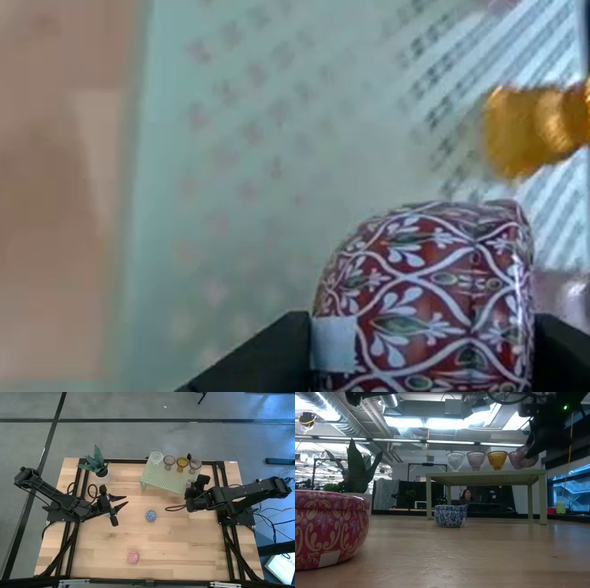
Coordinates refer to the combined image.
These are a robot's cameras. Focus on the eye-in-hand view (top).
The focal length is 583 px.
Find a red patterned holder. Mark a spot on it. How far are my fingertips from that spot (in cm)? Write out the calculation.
Where the fingertips would meet: pixel (426, 339), depth ≈ 10.9 cm
Red patterned holder: pixel (427, 353), depth ≈ 9.1 cm
Forward = object depth − fingertip depth = 9.1 − 10.9 = -1.8 cm
Right of the fingertips ≈ -0.2 cm
Down from the fingertips ≈ -0.1 cm
Distance = √(forward² + right² + down²) = √((-1.8)² + (-0.2)² + (-0.1)²) = 1.8 cm
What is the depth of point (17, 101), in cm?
23.3
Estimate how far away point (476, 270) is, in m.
0.096
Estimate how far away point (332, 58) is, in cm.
35.7
